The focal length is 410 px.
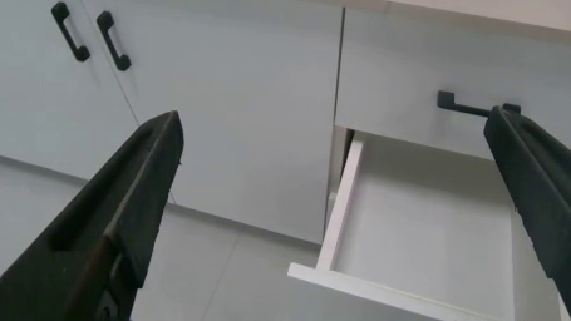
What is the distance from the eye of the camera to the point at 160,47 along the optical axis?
59.0cm

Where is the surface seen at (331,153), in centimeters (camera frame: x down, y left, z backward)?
(-1.2, -7.5, -67.0)

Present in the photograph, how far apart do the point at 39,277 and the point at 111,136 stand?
2.731ft

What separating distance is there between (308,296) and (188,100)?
361mm

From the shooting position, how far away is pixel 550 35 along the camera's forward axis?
38.9 centimetres

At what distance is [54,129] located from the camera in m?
0.899

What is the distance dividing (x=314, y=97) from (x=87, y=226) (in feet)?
1.665

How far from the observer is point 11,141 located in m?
1.012

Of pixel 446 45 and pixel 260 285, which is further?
pixel 260 285

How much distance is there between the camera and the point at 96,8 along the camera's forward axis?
56.9cm

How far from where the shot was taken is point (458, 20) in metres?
0.403

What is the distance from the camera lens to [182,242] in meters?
1.057

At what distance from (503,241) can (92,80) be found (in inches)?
30.12

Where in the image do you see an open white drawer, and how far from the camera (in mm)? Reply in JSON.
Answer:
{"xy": [433, 237], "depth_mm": 697}

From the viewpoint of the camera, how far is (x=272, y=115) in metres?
0.639

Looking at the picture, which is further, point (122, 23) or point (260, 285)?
point (260, 285)

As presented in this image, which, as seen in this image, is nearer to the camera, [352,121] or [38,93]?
[352,121]

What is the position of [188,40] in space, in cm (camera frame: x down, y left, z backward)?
(-16.6, 13.4, -56.2)
